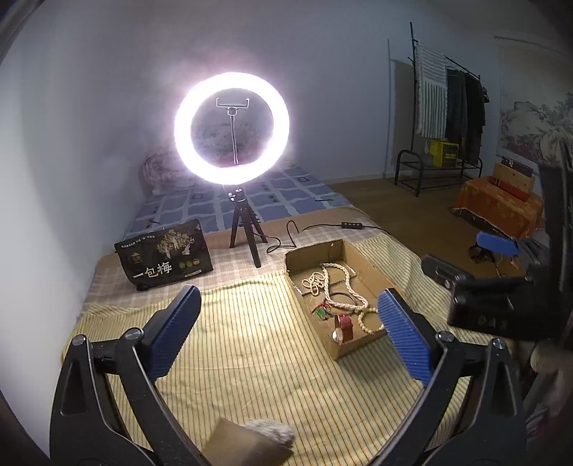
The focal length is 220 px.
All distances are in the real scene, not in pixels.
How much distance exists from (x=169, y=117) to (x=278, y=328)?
1623 millimetres

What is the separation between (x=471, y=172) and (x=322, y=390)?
3.52 m

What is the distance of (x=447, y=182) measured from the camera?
209.9cm

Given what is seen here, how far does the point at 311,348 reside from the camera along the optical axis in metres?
0.35

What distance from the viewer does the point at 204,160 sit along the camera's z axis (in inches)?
17.73

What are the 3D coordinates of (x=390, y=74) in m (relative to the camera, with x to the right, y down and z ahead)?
(1.068, -1.553, 1.689)

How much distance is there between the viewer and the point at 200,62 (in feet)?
4.04

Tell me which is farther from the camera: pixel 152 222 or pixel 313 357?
pixel 152 222

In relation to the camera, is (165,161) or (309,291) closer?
(309,291)

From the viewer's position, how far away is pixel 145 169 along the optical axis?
102.4 cm

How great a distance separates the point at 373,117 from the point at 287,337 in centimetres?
216.4

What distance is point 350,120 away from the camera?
185.2 centimetres

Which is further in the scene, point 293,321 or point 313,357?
point 293,321

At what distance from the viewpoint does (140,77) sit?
37.45 inches

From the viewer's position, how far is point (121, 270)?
0.54m

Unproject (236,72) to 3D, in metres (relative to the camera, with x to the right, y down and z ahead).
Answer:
(-0.106, -0.320, 0.373)

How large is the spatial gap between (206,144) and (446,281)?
1.596 ft

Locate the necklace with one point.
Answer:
[344,287]
